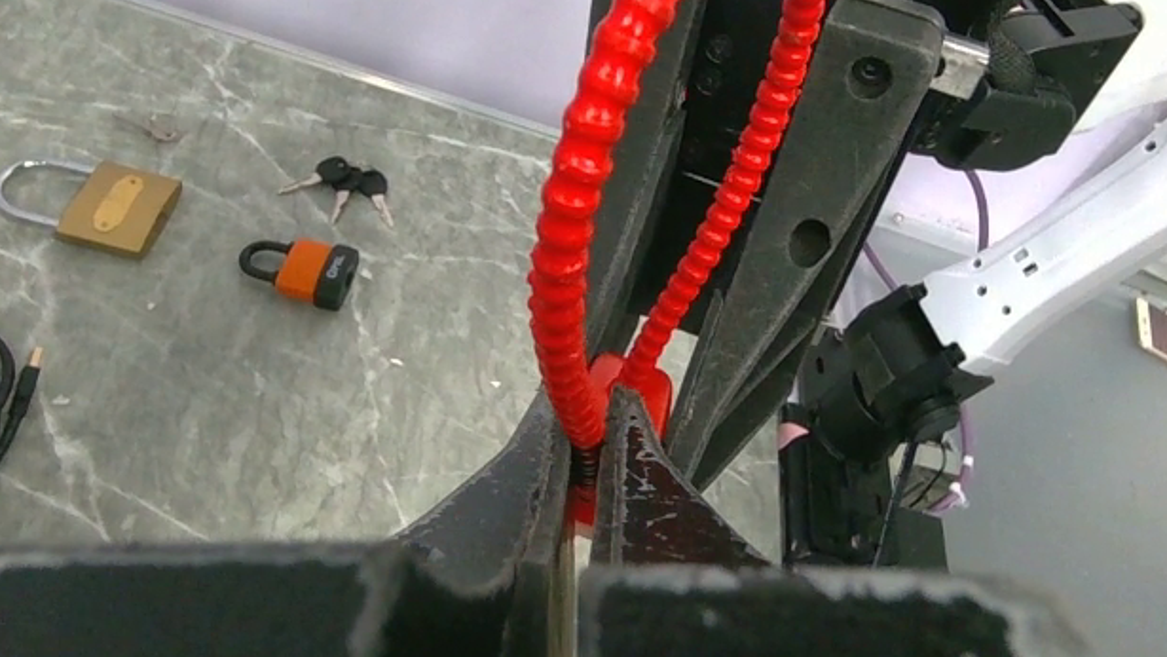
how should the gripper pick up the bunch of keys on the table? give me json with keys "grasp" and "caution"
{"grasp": "pinch one of the black plastic heads from above", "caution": "they're thin and lie flat, so close gently and don't scrape the tabletop"}

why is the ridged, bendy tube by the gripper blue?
it's not blue, it's red

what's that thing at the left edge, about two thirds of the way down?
a black cable with a plug

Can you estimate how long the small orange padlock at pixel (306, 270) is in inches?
I make the small orange padlock at pixel (306, 270) about 3.0 inches.

